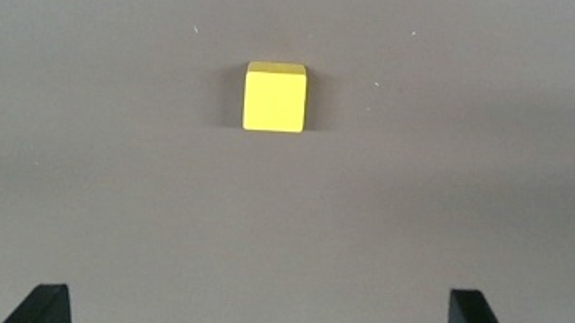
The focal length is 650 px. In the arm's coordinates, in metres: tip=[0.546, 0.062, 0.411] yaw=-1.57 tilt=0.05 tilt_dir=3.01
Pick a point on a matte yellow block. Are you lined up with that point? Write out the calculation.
Matte yellow block: pixel (276, 85)
Going straight down, the gripper lands at: (293, 67)
Gap right in the picture ≈ -0.014 m
Gap up in the picture ≈ -0.011 m
Picture right, in the arm's axes = (cos(yaw), sin(yaw)) = (cos(-1.57), sin(-1.57)) = (0.001, -1.000)
Picture up, in the arm's axes = (-sin(yaw), cos(yaw)) = (1.000, 0.001)
Move = gap right · picture right + gap up · picture up = -0.014 · (0.001, -1.000) + (-0.011) · (1.000, 0.001) = (-0.011, 0.014) m
Target = tip + move = (0.546, 0.062) + (-0.011, 0.014) = (0.535, 0.076) m
Distance to move = √((-0.011)² + 0.014²) = 0.018 m
Lined up (within 0.02 m)? 0.018 < 0.02, so yes
